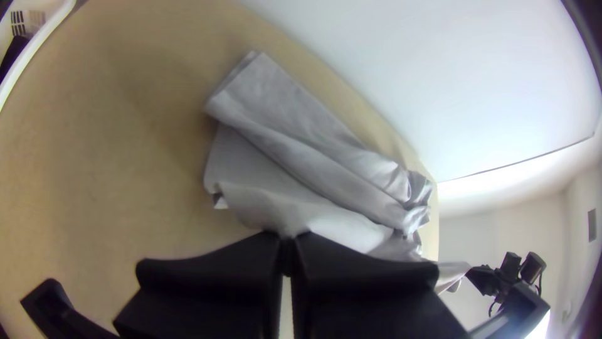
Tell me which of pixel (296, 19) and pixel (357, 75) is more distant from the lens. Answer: pixel (357, 75)
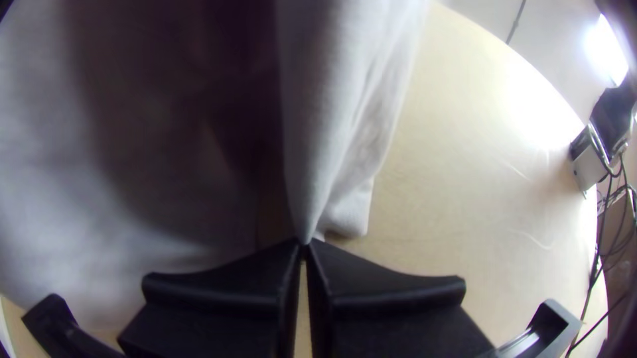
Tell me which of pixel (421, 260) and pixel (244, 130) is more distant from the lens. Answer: pixel (244, 130)
